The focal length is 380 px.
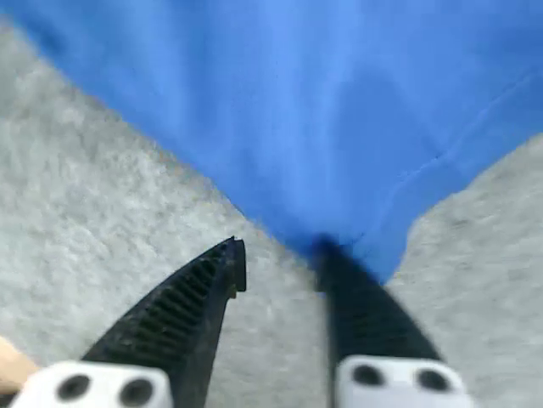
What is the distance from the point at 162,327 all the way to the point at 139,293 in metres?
0.072

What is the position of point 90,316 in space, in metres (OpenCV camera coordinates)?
(-0.073, 0.049, 0.159)

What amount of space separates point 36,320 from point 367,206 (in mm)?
142

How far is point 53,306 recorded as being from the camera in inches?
6.16

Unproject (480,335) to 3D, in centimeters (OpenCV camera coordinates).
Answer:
(10.0, 6.4, 18.1)

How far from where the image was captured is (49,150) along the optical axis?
134 mm

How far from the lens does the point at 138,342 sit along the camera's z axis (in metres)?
0.086

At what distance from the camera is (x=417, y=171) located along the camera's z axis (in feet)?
0.473

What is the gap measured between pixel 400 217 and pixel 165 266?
0.095 metres

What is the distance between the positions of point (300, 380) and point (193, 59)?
0.148 metres

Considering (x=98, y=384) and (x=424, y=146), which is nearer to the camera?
(x=98, y=384)

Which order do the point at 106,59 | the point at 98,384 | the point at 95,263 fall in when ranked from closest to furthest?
the point at 98,384 → the point at 106,59 → the point at 95,263

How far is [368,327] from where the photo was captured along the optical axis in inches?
3.56

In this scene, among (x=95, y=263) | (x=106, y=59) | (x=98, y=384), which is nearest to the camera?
(x=98, y=384)

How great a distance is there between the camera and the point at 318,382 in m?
0.184

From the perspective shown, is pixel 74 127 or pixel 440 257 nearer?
pixel 74 127

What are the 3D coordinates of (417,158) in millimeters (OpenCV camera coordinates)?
(55, -15, 142)

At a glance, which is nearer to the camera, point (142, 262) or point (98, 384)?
point (98, 384)

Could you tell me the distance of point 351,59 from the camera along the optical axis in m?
0.128

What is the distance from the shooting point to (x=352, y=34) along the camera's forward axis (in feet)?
0.409

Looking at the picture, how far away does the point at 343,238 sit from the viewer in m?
0.152

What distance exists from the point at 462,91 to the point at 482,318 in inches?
4.17
